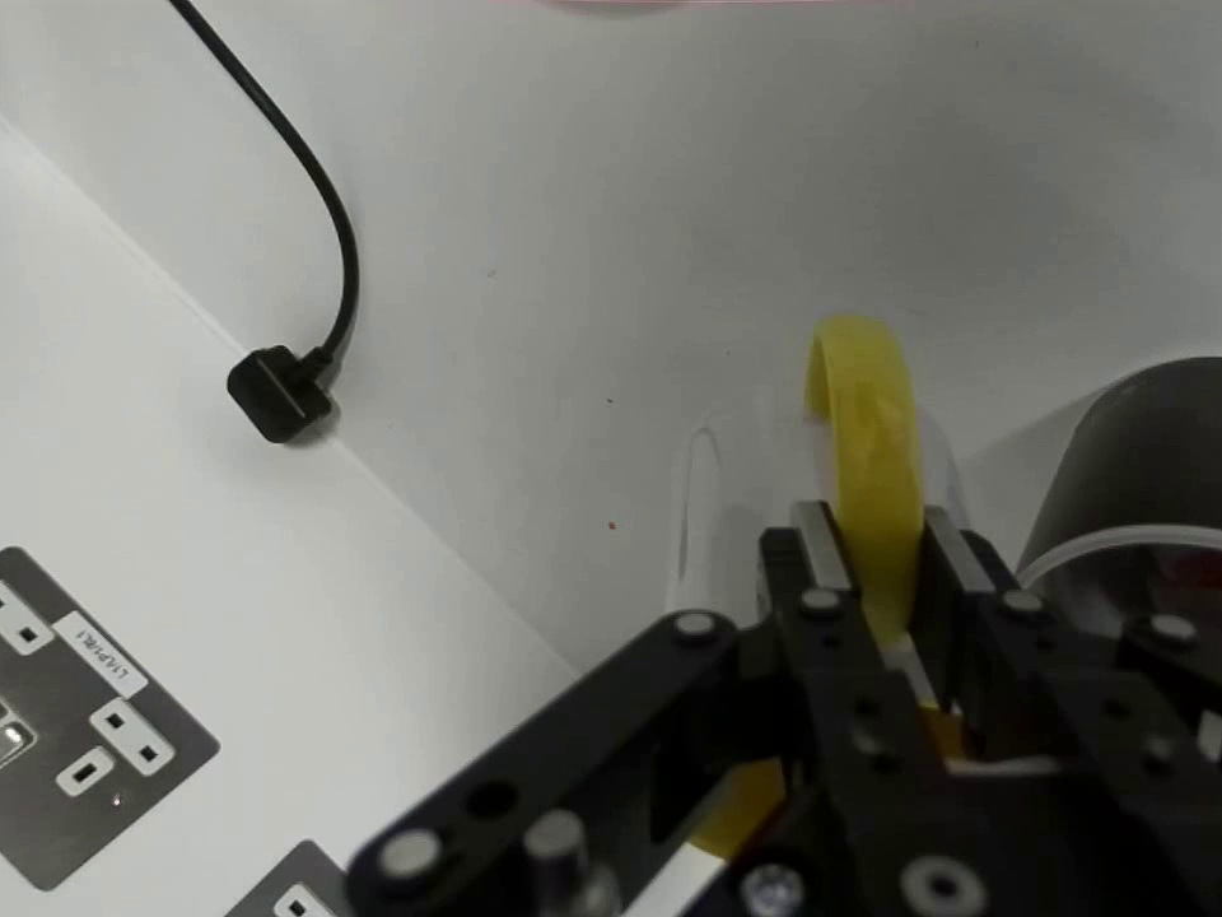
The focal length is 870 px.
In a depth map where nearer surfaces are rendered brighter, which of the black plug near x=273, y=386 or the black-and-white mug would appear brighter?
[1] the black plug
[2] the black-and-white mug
[2]
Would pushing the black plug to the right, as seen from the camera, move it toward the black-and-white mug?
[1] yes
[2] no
[1]
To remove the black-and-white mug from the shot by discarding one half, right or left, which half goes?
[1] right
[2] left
[1]
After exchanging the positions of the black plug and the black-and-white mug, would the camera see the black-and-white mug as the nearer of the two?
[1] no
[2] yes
[1]
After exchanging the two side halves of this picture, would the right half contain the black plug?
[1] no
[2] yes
[2]
